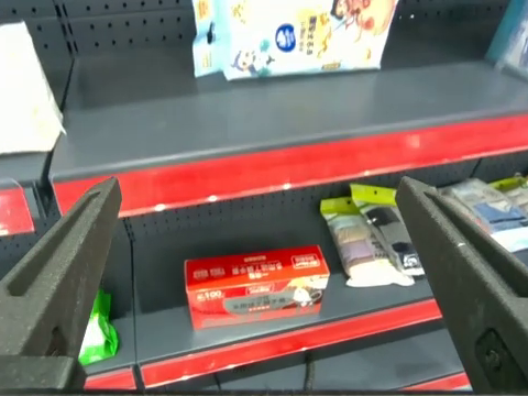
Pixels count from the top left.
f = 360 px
(1) Can you estimate how long the red box is? Answer in a sentence.
Solution: The length of the red box is about 23.6 centimeters.
(2) What distance separates the red box from the camera? Answer in a sentence.
Solution: From the look of it, the red box is 59.6 centimeters from the camera.
